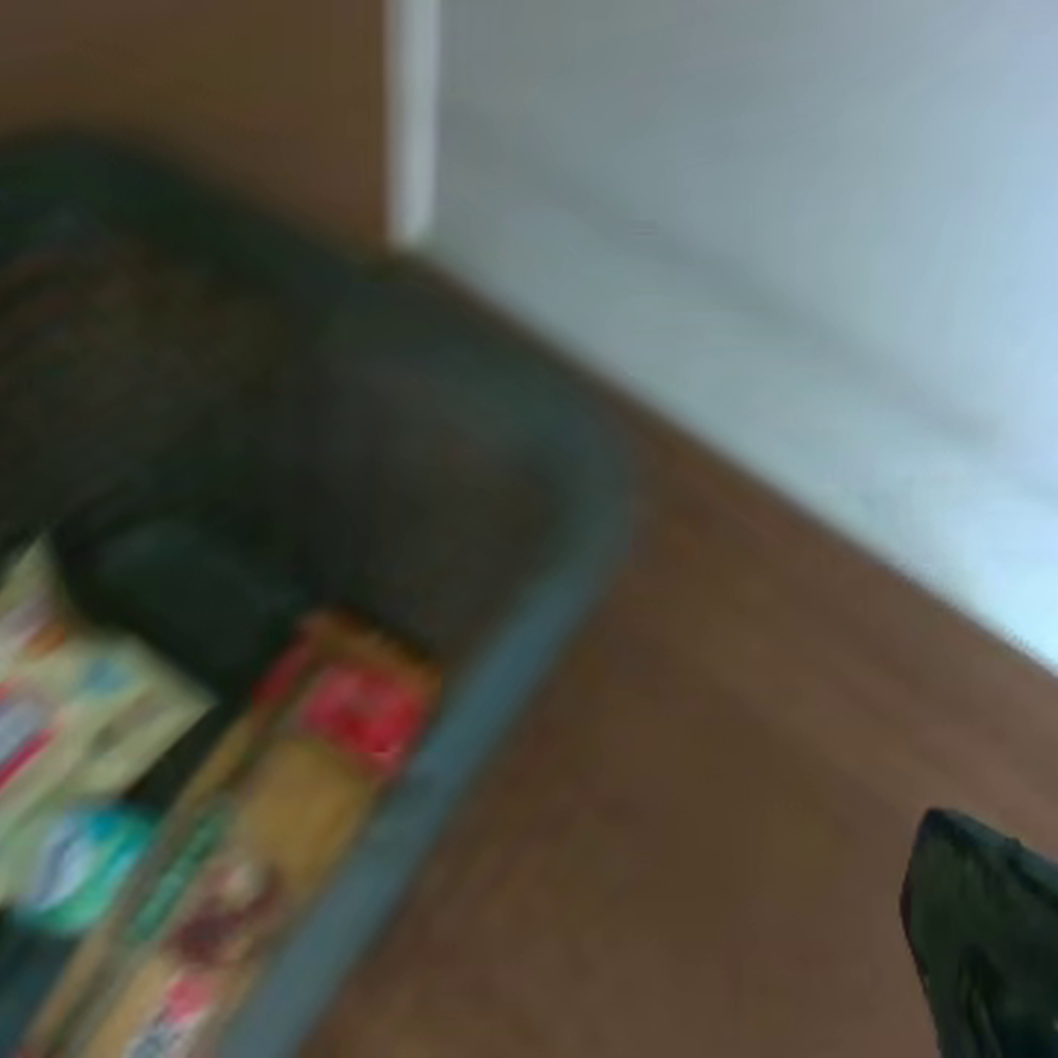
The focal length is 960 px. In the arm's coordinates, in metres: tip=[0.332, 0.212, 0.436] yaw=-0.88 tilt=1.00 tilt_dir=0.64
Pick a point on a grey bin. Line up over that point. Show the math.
Grey bin: at (77, 342)
Spot straight below the gripper: (371, 1051)
Gap right in the image: about -0.155 m
Gap up in the image: about 0.288 m
Image right, in the arm's axes = (cos(yaw), sin(yaw)) = (cos(-0.88), sin(-0.88)) = (0.637, -0.771)
Image up, in the arm's axes = (-sin(yaw), cos(yaw)) = (0.771, 0.637)
Move = gap right * image right + gap up * image up = -0.155 * (0.637, -0.771) + 0.288 * (0.771, 0.637) = (0.123, 0.303) m
Goal = tip + move = (0.332, 0.212) + (0.123, 0.303) = (0.455, 0.515) m
Length of the move = sqrt(0.123^2 + 0.303^2) = 0.327 m
Lined up to begin with (within 0.02 m)? 0.327 >= 0.02, so no
